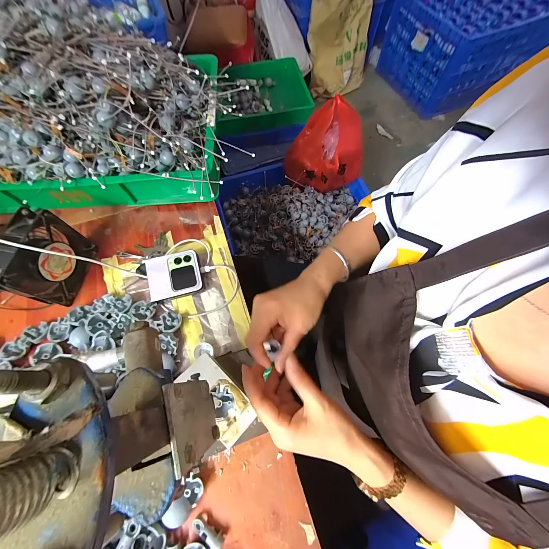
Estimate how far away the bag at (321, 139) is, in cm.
81.0
